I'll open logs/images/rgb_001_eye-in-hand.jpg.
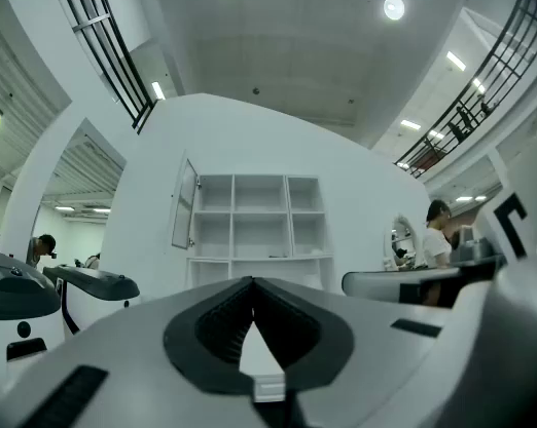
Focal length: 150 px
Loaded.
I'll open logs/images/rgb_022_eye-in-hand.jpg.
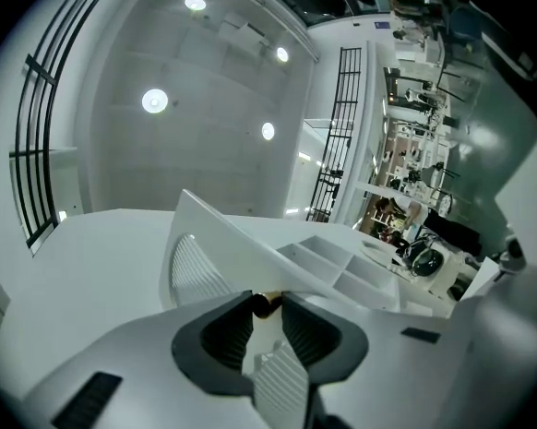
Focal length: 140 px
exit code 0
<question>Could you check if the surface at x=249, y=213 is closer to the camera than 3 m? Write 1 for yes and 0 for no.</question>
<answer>0</answer>
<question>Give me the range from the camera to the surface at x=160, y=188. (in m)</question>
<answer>3.55</answer>
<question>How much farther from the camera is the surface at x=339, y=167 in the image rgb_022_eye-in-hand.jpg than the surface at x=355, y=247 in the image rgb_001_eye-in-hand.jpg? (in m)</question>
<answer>3.32</answer>
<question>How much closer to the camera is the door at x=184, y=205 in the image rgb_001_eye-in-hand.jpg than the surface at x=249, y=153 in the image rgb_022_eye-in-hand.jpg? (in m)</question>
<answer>4.25</answer>
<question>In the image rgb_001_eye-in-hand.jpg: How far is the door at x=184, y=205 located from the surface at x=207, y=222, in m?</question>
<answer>0.40</answer>
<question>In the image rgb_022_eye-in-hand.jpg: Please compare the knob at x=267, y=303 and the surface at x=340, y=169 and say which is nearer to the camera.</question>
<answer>knob at x=267, y=303</answer>
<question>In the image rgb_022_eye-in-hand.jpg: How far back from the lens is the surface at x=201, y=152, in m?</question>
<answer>4.06</answer>
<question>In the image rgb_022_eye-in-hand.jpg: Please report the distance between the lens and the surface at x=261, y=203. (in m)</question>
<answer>6.08</answer>
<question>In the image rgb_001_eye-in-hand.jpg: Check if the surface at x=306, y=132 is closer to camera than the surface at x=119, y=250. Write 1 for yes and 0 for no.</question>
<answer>0</answer>
